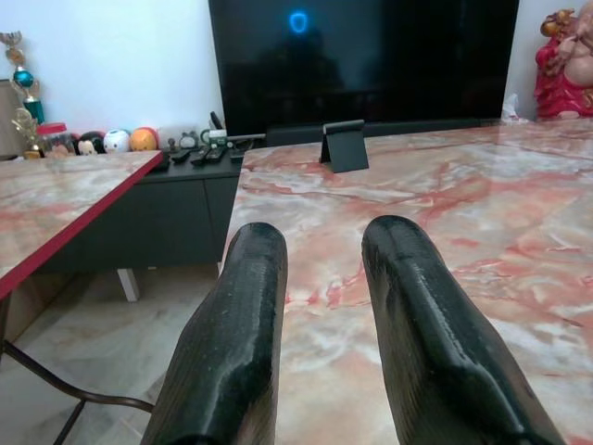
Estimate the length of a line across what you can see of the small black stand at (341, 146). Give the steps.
Actual span ≈ 8.4 cm
Opposite edges: (339, 123), (345, 172)
Span in pixels = √((345 - 339)² + (172 - 123)²) = 49 px
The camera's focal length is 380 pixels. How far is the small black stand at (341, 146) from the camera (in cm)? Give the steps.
Distance = focal length × actual span / span in pixels = 380 × 8.4 / 49 = 65.1 cm
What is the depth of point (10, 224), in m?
0.52
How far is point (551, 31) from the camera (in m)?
1.32
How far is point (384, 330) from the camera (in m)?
0.08
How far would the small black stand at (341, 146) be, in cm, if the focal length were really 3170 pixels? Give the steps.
Distance = focal length × actual span / span in pixels = 3170 × 8.4 / 49 = 543.4 cm
